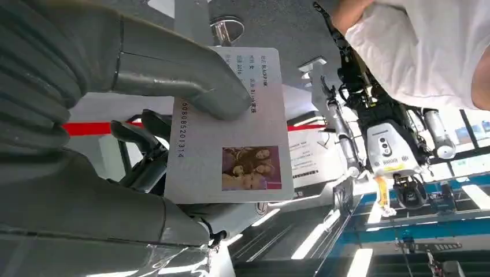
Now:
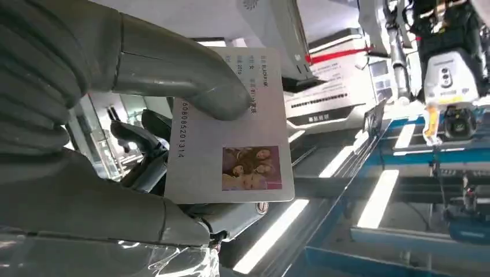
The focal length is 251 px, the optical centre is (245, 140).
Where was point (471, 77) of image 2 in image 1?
[407, 145]
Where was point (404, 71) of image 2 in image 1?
[349, 142]
